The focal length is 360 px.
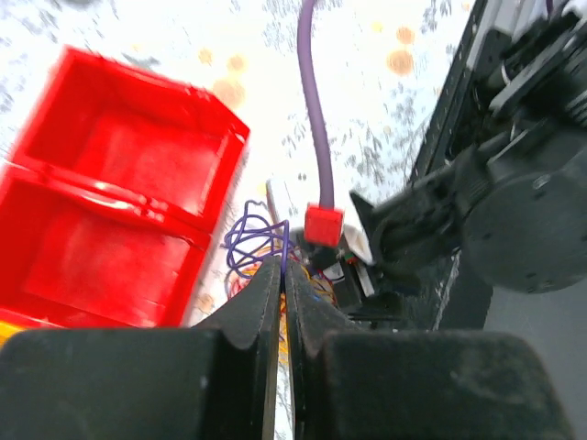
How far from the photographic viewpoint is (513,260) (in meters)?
0.166

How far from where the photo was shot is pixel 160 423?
0.031m

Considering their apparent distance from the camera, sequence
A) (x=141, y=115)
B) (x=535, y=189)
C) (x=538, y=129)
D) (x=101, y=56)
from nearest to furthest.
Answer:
(x=535, y=189), (x=538, y=129), (x=101, y=56), (x=141, y=115)

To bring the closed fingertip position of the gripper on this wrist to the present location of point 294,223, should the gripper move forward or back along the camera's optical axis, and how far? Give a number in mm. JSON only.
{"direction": "forward", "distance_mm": 62}

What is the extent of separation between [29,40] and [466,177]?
474 millimetres

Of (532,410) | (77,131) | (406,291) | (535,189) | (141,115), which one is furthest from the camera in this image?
(141,115)

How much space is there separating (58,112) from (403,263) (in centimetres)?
32.8

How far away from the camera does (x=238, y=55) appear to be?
1.405 ft

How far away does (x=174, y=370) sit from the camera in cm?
3.4

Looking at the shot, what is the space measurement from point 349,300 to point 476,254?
0.087m

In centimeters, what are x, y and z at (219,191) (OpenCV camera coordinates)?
(-6.7, -3.2, 36.0)

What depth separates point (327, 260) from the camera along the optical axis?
9.10 inches

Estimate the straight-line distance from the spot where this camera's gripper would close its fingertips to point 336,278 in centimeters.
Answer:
9.7

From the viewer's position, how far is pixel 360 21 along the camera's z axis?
1.498ft

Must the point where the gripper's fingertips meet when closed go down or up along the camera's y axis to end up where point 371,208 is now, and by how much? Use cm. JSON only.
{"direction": "up", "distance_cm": 2.9}

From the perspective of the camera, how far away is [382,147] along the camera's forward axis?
0.430 m

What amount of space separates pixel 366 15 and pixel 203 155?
0.922 feet

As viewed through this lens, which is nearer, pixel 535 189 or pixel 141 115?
pixel 535 189

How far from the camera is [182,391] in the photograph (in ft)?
0.115

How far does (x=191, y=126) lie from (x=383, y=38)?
272mm

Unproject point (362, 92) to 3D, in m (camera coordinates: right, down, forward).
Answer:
(0.094, -0.161, 0.440)

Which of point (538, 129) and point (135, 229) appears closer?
point (538, 129)

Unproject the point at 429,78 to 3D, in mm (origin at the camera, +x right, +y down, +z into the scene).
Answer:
(183, -185, 455)

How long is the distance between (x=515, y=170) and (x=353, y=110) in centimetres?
29.2

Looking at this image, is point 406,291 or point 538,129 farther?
point 406,291

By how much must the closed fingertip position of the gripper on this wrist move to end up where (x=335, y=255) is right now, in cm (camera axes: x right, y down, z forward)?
(3.3, 0.2, 8.1)

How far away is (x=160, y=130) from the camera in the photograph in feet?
1.310
